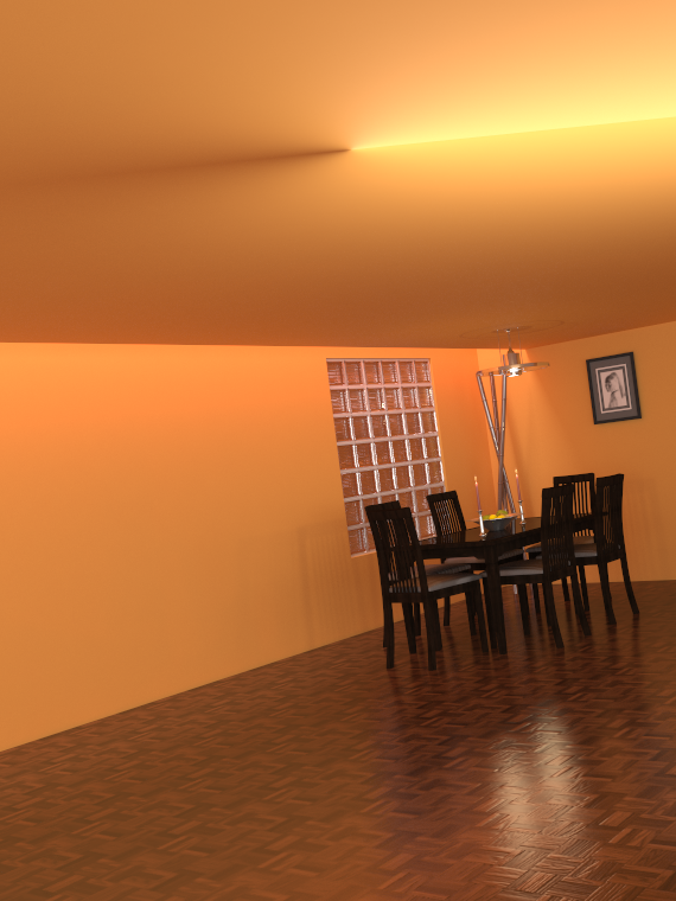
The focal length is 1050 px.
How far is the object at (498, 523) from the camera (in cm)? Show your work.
Opposite edges: (478, 525), (523, 522)
Real size ≈ 25.2 cm
Apparent size = √((523 − 478)² + (525 − 522)²) = 45 px
Distance = focal length × real size / apparent size = 1050 × 25.2 / 45 = 588.0 cm
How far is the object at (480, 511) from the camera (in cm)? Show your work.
Opposite edges: (474, 476), (483, 538)
Real size ≈ 33.6 cm
Apparent size = √((483 − 474)² + (538 − 476)²) = 63 px
Distance = focal length × real size / apparent size = 1050 × 33.6 / 63 = 560.0 cm
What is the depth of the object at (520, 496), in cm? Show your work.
Opposite edges: (516, 468), (522, 523)
Real size ≈ 32.1 cm
Apparent size = √((522 − 516)² + (523 − 468)²) = 55 px
Distance = focal length × real size / apparent size = 1050 × 32.1 / 55 = 612.8 cm
